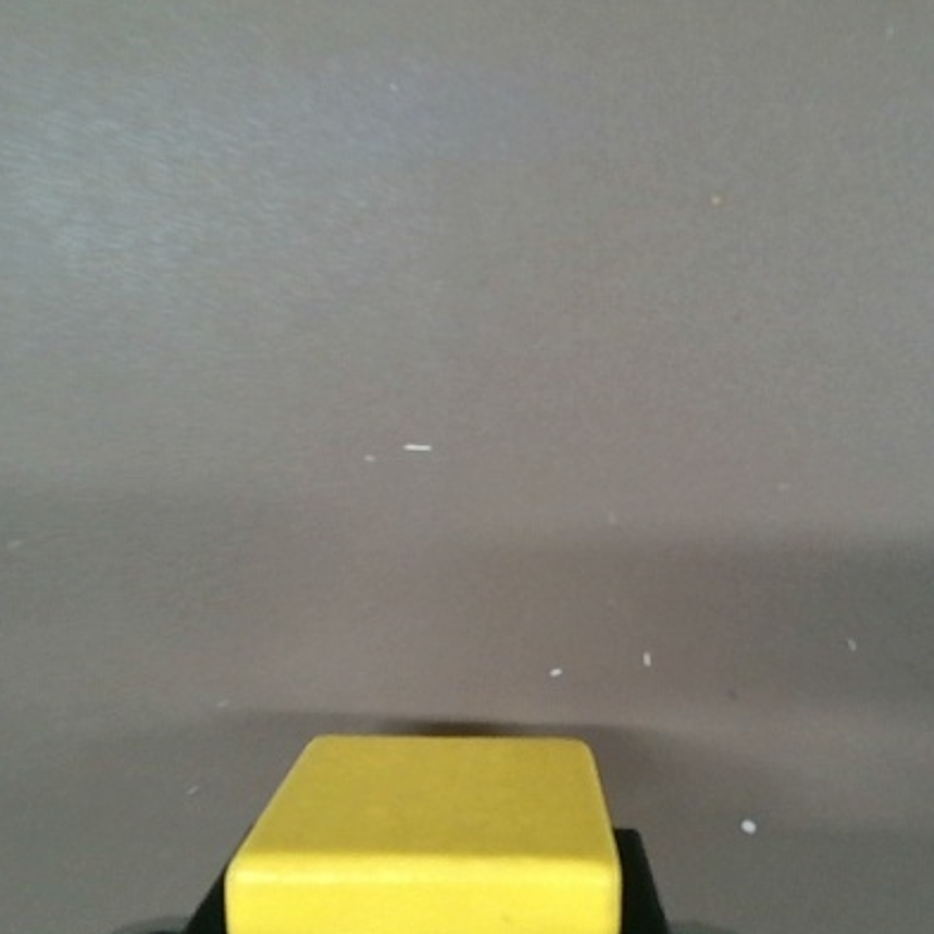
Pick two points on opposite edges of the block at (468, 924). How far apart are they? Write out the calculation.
True size ≈ 4.9 cm
Edge pixels: (227, 924), (618, 924)
Apparent size = 618 - 227 = 391 px
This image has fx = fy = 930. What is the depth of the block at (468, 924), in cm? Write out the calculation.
Distance from the camera = focal length · true size / apparent size = 930 · 4.9 / 391 = 11.7 cm
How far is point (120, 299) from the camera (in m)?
0.175
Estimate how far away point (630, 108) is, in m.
0.164
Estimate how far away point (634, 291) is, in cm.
16.9
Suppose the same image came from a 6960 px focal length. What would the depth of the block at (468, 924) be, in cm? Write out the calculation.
Distance from the camera = focal length · true size / apparent size = 6960 · 4.9 / 391 = 87.2 cm
